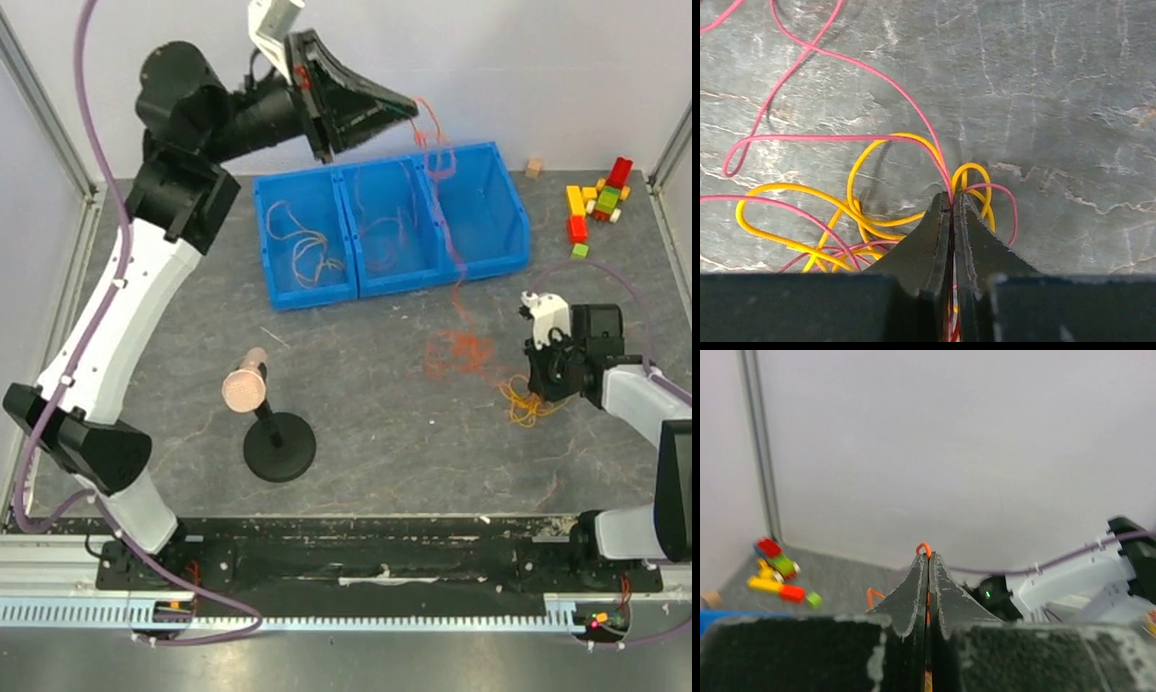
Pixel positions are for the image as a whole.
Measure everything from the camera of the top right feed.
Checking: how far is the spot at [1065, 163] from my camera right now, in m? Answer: 0.148 m.
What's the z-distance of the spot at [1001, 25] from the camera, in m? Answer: 0.136 m.
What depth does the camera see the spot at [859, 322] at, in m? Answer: 0.032 m.
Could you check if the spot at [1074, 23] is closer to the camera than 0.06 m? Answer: No.
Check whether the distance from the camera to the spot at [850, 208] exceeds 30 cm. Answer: No.
